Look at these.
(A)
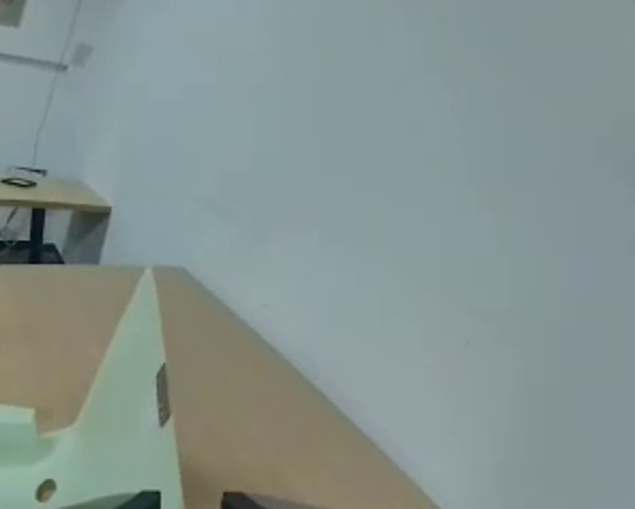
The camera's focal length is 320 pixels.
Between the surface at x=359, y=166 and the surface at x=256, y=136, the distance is 12.8 in.
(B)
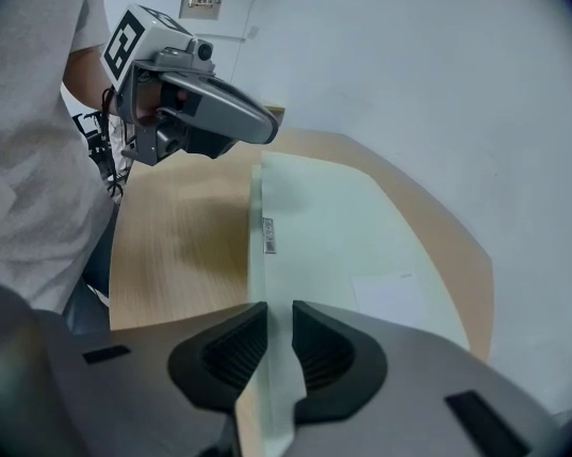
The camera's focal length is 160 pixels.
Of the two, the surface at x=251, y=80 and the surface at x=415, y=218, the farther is the surface at x=251, y=80.
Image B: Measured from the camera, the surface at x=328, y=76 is 32.6 in away.
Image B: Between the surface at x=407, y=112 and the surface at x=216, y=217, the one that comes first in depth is the surface at x=216, y=217.
